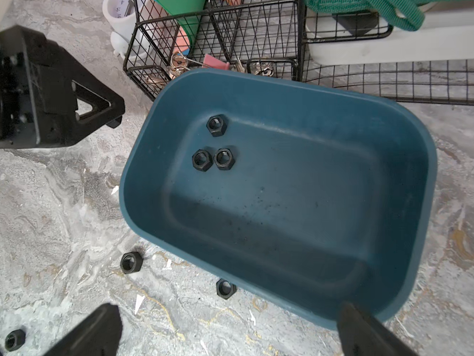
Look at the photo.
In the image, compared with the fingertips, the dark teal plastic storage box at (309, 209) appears higher.
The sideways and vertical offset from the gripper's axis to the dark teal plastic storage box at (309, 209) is 3.0 inches to the right and 1.8 inches down.
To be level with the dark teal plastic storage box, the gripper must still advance 5.6 inches.
